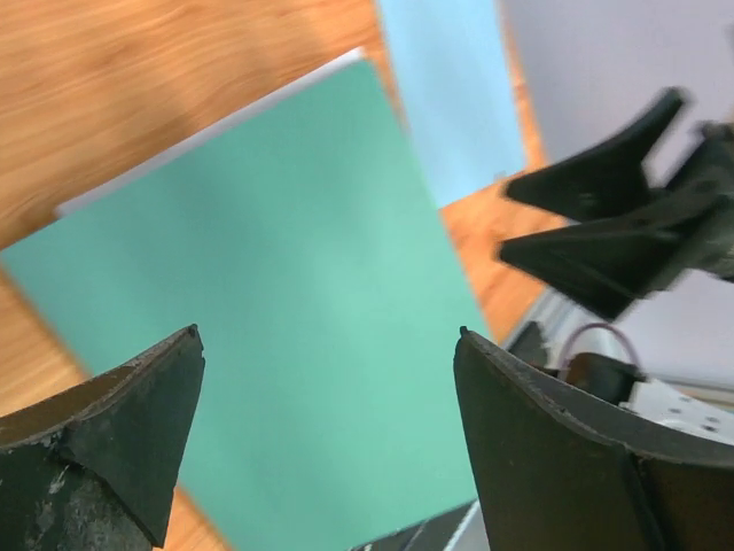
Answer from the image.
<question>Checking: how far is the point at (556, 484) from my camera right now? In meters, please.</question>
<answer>Approx. 0.085 m</answer>
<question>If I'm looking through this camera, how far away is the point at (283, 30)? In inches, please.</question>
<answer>Approx. 16.0 in</answer>
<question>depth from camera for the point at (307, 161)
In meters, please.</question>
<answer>Approx. 0.265 m</answer>
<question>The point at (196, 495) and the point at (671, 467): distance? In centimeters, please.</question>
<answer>Approx. 35.0 cm</answer>
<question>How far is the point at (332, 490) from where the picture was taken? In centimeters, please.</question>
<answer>Approx. 34.6 cm</answer>
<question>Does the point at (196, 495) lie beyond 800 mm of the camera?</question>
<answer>No</answer>
